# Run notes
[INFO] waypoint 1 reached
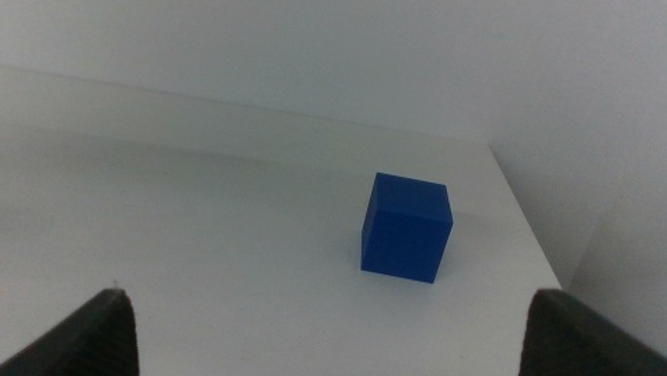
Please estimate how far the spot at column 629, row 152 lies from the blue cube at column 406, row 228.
about 382 mm

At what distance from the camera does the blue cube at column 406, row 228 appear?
about 402 mm

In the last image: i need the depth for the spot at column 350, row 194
about 525 mm

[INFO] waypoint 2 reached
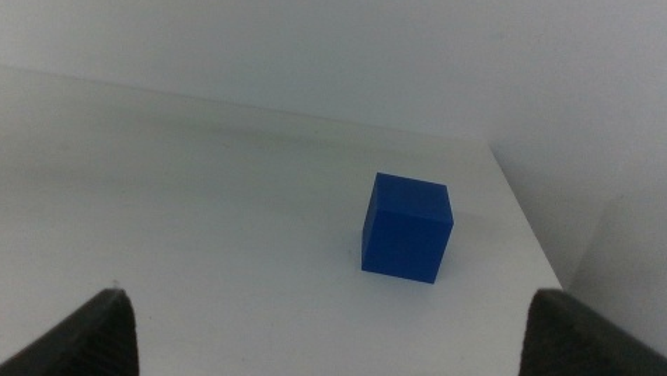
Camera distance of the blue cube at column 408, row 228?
about 405 mm

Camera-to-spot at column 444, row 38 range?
about 611 mm

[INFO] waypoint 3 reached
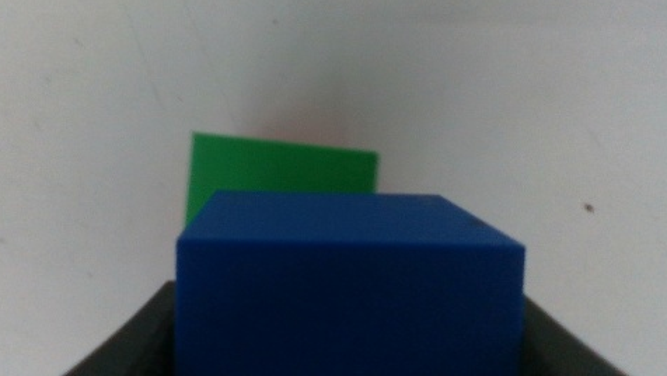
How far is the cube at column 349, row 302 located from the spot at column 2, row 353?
about 215 mm

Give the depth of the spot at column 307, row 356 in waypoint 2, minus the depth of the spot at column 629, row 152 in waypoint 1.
-313 mm

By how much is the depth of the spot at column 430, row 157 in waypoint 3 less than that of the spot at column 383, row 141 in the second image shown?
355 mm

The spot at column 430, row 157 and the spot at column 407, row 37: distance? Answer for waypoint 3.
about 53 mm

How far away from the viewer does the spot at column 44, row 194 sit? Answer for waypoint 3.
about 260 mm

